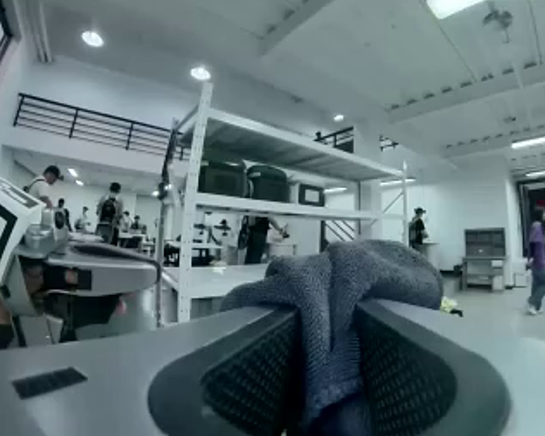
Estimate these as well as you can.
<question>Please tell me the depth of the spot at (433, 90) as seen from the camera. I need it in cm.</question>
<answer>235.3 centimetres</answer>
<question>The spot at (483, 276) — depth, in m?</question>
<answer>4.193 metres</answer>
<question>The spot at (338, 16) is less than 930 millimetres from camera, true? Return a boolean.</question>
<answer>false</answer>
